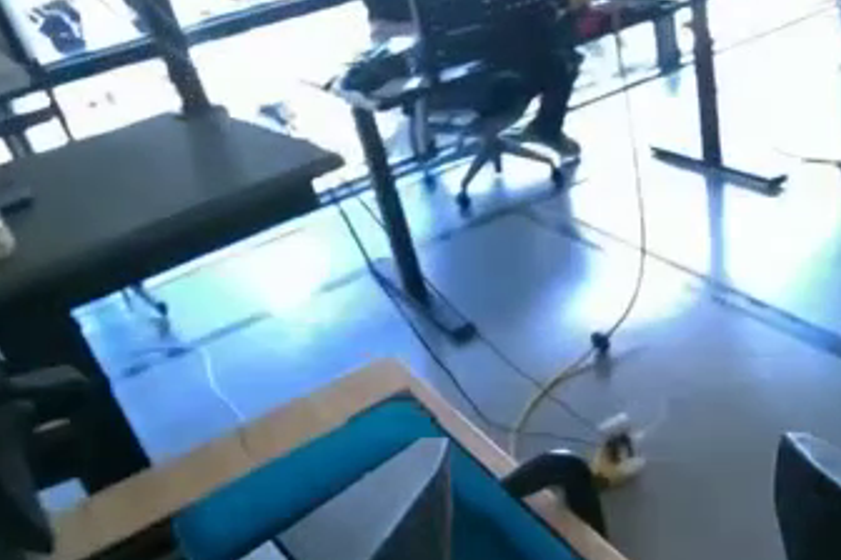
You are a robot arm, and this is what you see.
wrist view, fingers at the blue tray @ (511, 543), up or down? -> Down
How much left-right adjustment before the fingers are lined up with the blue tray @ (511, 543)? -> Left: 3.2 centimetres
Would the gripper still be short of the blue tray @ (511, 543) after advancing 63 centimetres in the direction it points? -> Nope
